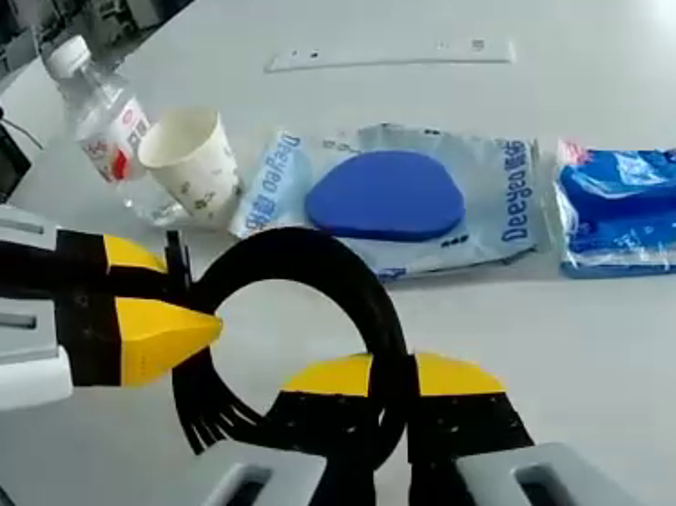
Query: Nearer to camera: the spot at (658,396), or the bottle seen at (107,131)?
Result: Closer: the spot at (658,396)
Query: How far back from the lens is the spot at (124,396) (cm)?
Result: 23.7 cm from the camera.
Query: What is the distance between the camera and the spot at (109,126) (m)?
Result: That's 0.233 m.
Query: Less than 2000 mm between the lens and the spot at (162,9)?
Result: no
